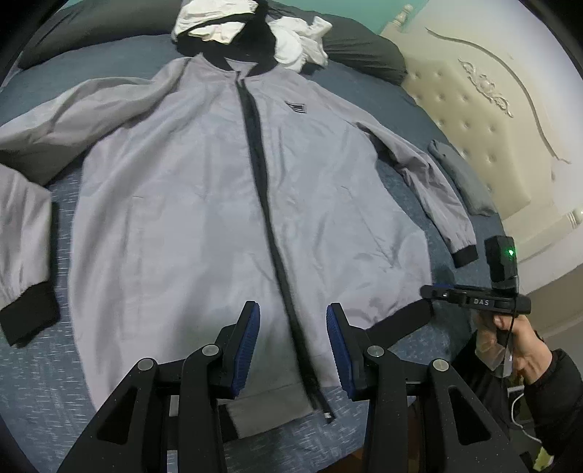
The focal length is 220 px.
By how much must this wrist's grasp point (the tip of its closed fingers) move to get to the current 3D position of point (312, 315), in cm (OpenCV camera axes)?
(2.3, 3.4, 8.9)

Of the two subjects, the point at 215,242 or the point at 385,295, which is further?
the point at 385,295

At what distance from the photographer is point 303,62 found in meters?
0.510

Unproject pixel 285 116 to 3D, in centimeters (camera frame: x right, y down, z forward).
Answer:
(-1.0, -23.5, 35.3)

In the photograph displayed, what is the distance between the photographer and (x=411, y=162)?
43.2 cm

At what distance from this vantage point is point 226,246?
8.72 inches

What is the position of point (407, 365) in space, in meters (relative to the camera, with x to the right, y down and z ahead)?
(0.044, 0.044, 0.067)

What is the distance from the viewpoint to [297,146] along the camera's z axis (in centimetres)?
33.1

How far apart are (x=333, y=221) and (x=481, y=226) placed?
62.4cm

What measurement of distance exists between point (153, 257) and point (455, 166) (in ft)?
2.714

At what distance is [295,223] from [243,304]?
0.375 feet

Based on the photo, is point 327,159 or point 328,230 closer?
point 328,230

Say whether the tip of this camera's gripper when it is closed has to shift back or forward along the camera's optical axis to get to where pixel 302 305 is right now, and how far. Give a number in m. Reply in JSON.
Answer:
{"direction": "forward", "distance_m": 0.091}

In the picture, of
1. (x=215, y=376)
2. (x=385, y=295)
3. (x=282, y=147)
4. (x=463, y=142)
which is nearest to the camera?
(x=215, y=376)

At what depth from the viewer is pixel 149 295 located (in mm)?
164

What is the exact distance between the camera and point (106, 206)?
0.169 metres

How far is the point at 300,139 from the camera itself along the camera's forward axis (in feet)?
1.115

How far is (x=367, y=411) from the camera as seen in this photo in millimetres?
204

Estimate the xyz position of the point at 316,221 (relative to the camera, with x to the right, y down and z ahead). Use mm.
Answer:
(32, -33, 275)

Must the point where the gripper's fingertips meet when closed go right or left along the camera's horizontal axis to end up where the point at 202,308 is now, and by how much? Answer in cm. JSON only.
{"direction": "left", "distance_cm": 7.8}

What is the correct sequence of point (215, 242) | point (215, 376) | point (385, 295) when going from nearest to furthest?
point (215, 376) → point (215, 242) → point (385, 295)

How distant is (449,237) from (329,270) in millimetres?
333

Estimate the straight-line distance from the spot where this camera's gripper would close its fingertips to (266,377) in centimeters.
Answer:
9.3

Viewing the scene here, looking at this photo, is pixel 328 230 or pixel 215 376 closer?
pixel 215 376

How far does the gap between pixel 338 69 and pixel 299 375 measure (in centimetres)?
100.8

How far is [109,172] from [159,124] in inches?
4.12

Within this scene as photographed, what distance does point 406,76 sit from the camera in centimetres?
81.4
